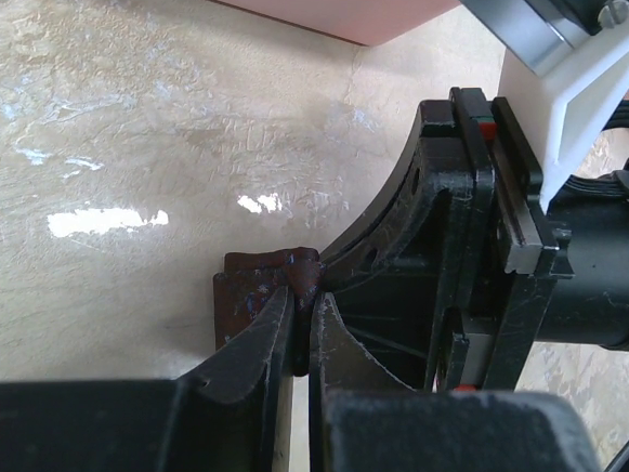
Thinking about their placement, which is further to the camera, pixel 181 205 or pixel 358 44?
pixel 358 44

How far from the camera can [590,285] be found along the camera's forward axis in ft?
0.388

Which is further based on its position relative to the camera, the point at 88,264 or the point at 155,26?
the point at 155,26

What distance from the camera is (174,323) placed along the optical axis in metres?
0.186

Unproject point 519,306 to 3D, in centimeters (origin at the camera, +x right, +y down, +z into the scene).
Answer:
(5.5, 1.9, 11.1)

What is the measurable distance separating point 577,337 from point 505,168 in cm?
6.1

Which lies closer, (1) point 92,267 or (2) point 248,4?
(1) point 92,267

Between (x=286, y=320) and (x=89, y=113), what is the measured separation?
12.8 centimetres

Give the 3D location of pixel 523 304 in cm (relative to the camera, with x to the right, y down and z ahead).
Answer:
(5.6, 1.8, 11.0)

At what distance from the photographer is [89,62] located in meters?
0.175

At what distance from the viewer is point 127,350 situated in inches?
6.86

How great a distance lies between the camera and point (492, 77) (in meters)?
0.353

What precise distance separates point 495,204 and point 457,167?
1.4 centimetres

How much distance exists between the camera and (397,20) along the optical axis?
9.01 inches

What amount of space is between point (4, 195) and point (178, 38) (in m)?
0.101

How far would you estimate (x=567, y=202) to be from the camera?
0.125m

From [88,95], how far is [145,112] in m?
0.023

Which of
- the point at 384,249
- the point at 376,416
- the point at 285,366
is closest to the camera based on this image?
the point at 376,416

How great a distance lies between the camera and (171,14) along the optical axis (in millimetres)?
197

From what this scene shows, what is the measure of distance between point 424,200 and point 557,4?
50 mm

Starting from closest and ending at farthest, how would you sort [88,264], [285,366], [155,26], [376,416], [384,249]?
[376,416] < [285,366] < [384,249] < [88,264] < [155,26]

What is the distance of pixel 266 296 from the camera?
0.511ft

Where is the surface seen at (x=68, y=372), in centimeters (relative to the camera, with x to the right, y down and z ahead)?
(-9.3, 5.2, 16.2)
